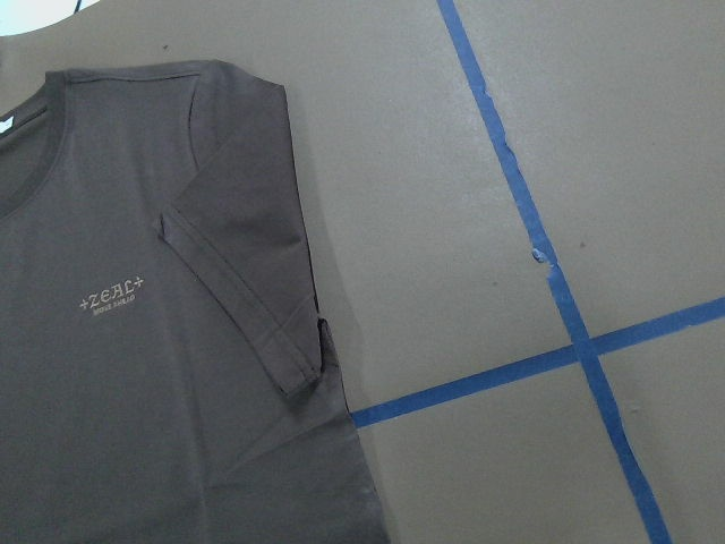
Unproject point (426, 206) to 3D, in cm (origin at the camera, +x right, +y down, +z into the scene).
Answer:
(4.0, -4.1, 33.7)

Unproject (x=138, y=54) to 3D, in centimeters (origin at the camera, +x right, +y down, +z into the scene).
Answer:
(-18.5, -17.7, 43.0)

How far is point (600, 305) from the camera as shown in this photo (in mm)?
297

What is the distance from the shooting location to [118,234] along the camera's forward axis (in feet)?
1.289

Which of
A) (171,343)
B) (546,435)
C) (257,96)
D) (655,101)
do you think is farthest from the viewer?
(257,96)

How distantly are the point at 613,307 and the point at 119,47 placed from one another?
0.427 m

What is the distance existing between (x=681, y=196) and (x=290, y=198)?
0.793ft

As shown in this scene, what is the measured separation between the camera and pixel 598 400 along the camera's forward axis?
28.6 cm

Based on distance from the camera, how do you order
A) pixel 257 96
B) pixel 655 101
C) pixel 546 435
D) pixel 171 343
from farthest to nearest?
1. pixel 257 96
2. pixel 171 343
3. pixel 655 101
4. pixel 546 435

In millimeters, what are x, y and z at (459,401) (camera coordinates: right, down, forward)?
(55, 76, 304)

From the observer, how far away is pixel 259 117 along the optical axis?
384mm

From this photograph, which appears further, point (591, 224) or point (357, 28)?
point (357, 28)

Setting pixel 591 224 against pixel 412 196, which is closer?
pixel 591 224

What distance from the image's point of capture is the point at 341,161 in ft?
1.183

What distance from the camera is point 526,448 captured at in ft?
0.950

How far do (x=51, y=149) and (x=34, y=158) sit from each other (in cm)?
1.7

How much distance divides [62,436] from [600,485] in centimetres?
34.4

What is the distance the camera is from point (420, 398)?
0.310m

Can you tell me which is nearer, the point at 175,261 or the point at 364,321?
the point at 364,321

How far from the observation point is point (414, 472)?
301 millimetres

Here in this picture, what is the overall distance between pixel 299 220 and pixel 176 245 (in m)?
0.095

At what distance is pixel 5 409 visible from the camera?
383 mm

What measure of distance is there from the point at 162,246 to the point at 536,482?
0.955 ft
